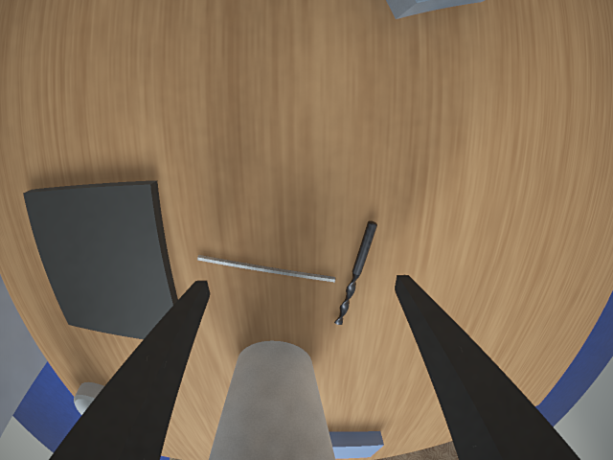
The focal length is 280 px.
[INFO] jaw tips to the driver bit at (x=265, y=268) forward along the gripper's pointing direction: 0.016 m.
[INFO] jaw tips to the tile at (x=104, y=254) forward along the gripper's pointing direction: 0.008 m.
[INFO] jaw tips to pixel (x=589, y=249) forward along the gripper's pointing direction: 0.026 m.
